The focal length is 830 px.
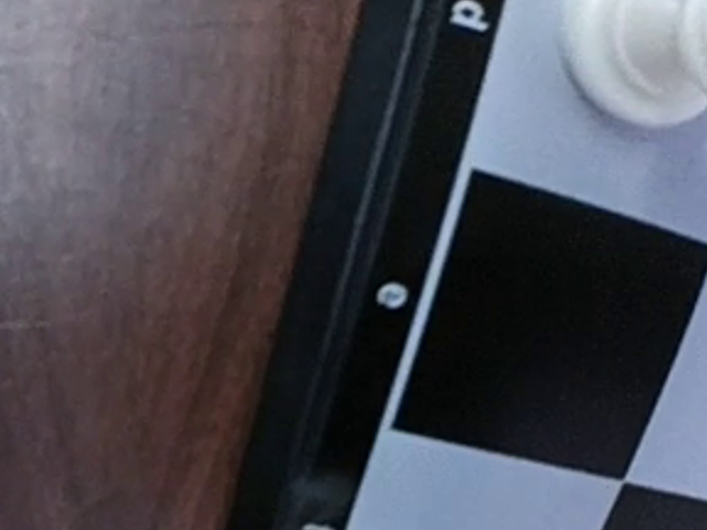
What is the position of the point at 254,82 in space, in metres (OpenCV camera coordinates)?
(-0.012, -0.023, 0.101)

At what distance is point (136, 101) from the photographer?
3.95 inches

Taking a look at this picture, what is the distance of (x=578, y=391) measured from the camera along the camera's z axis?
96 mm

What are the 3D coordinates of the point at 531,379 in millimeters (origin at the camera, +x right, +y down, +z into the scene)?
(21, 13, 95)

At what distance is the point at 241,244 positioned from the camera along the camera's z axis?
0.347 ft

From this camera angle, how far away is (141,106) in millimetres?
101

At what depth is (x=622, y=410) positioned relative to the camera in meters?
0.10

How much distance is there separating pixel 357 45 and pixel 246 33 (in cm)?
2.0

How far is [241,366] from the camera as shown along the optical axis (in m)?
0.11

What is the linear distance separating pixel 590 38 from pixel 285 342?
4.7 centimetres

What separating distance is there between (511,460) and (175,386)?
0.150ft

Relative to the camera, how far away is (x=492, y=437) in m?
0.10

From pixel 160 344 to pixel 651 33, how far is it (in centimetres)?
7.2

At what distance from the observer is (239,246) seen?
106mm

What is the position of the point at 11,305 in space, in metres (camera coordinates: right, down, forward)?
(-0.046, 0.005, 0.106)

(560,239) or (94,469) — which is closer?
(560,239)

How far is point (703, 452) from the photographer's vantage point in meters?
0.10

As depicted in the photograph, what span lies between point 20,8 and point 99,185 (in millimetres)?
25

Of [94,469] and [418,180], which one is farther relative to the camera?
[94,469]
